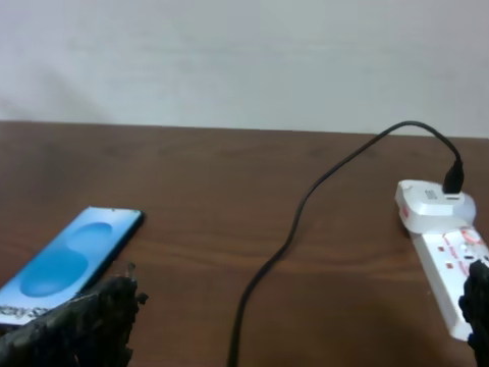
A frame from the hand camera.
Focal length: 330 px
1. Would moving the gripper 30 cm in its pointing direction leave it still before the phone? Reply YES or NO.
NO
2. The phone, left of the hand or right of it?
left
